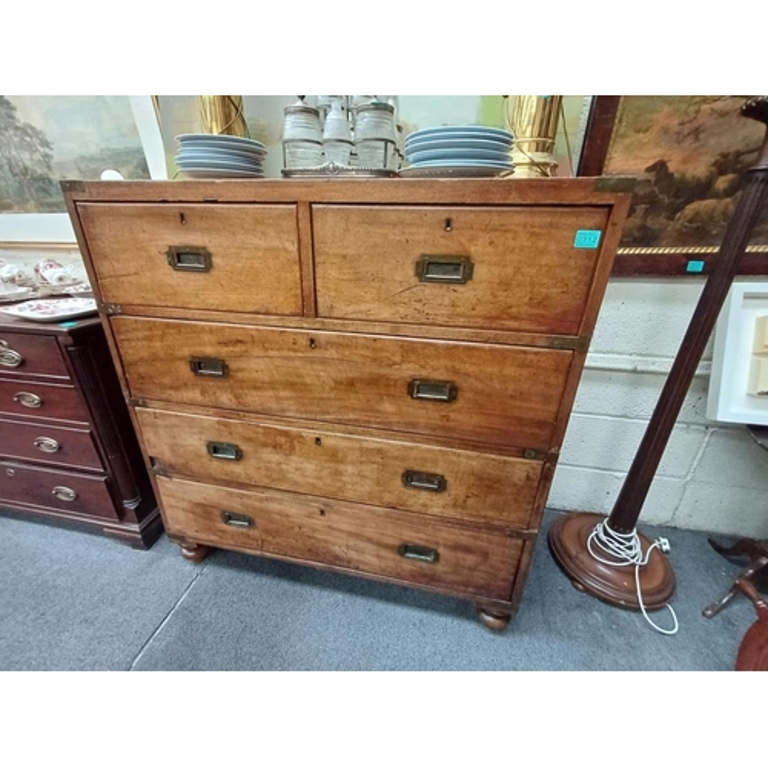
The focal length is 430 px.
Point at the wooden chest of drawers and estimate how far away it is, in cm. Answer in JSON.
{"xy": [355, 363], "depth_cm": 101.5}
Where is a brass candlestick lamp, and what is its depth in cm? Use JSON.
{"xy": [533, 134], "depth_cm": 115.2}
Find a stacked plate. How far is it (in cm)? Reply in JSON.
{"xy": [458, 151], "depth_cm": 89.6}
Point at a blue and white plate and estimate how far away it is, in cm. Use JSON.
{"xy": [458, 155], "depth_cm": 89.9}
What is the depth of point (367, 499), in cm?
117.8
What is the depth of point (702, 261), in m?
1.269
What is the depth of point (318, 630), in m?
1.285
